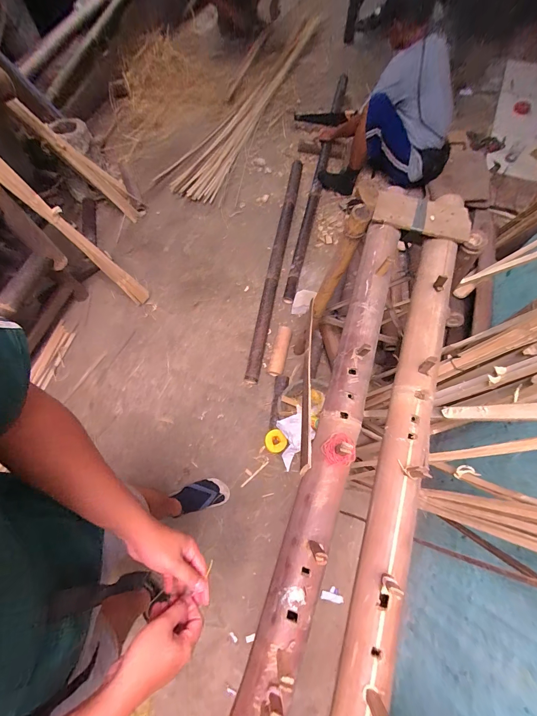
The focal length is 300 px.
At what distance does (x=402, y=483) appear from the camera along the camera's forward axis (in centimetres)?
45.9

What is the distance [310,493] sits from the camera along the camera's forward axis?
462mm

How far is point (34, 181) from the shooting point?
61.45 inches

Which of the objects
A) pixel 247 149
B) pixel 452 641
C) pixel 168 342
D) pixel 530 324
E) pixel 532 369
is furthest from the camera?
pixel 247 149

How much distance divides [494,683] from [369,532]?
53.9 centimetres

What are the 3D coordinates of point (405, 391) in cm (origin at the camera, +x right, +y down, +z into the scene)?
(23.4, 5.7, 51.6)

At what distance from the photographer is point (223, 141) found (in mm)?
2359

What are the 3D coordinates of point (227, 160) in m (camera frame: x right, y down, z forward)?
(-0.308, -1.464, 2.249)

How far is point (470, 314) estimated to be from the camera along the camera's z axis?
1.302m

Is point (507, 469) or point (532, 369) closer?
point (532, 369)

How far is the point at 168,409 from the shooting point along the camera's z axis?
1.388 metres

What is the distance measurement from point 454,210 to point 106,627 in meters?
1.159

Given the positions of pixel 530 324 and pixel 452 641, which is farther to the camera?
pixel 452 641

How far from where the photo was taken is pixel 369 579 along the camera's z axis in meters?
0.423

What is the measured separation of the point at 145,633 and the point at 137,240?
68.77 inches

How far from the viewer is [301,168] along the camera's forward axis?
2.078m

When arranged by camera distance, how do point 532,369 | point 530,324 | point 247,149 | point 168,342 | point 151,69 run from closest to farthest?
point 530,324
point 532,369
point 168,342
point 151,69
point 247,149

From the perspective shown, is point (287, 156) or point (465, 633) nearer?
point (465, 633)

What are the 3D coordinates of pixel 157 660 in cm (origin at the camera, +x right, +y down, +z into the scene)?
(-14.1, 38.5, 38.6)

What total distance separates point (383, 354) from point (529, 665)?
1.086 metres

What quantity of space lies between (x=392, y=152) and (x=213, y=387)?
5.846 ft

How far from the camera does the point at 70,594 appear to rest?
36.2 cm

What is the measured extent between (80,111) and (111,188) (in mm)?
495
